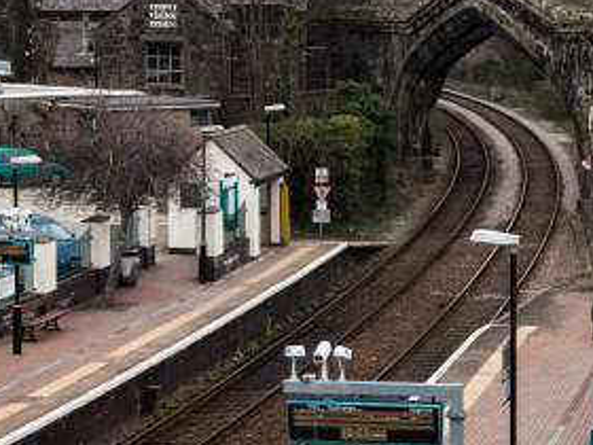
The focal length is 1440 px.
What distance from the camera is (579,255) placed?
36.6 m

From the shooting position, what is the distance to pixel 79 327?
1044 inches

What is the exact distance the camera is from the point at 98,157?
94.3 feet

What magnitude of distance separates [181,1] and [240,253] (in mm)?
14710

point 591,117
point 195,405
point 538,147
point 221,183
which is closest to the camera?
point 195,405

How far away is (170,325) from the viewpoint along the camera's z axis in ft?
88.0

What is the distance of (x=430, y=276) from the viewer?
34952 mm

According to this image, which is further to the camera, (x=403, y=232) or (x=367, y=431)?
(x=403, y=232)

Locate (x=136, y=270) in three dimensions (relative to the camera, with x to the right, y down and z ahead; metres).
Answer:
(-3.35, 1.00, 30.73)

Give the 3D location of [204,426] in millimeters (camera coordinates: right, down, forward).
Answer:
(-1470, 3284, 23483)

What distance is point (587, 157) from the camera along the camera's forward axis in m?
40.3

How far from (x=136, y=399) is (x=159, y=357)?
105 centimetres

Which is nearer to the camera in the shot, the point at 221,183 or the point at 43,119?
the point at 221,183

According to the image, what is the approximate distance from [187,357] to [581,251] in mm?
15017

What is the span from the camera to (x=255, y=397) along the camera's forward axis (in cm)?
2509

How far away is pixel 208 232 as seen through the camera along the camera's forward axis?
3117 cm

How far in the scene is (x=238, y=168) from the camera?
110 feet

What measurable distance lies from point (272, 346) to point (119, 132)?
5.26 metres

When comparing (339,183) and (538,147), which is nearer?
(339,183)

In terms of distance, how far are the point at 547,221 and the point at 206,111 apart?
1024 centimetres

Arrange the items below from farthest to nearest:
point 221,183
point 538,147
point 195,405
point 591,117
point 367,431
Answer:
1. point 538,147
2. point 591,117
3. point 221,183
4. point 195,405
5. point 367,431

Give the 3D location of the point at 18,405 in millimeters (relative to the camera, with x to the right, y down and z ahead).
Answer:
(-3984, 2625, 21191)

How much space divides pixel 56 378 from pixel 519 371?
7908 millimetres
